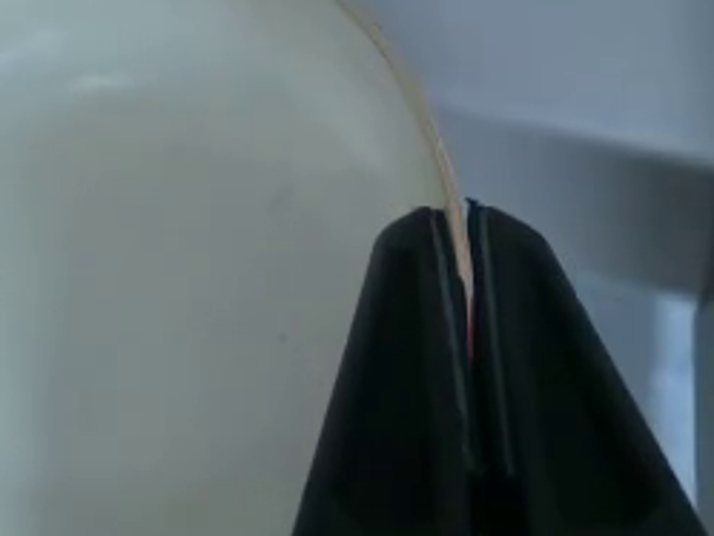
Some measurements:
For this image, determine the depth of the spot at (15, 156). About 7.3in.
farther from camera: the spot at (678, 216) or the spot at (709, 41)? The spot at (678, 216).
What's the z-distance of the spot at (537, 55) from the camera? About 20.8in.
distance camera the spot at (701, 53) About 20.2in.
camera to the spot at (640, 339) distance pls About 33.0in.
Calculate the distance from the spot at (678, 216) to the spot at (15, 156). About 26.2in.
